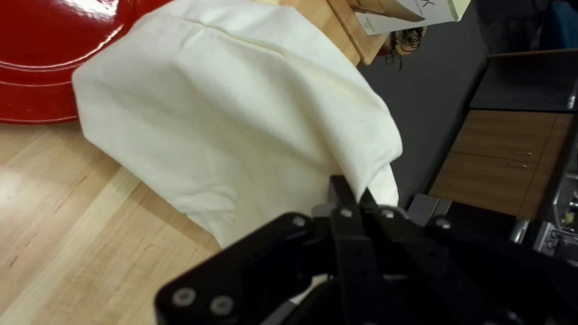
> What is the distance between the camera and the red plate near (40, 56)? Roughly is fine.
30 cm.
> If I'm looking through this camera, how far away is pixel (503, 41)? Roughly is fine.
302 cm.
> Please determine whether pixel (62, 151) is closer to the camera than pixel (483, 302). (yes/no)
No.
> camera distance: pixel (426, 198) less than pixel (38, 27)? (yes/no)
No.
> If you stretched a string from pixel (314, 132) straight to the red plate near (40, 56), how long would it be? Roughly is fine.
29 cm.
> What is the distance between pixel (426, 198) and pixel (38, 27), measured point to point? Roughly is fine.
249 cm.
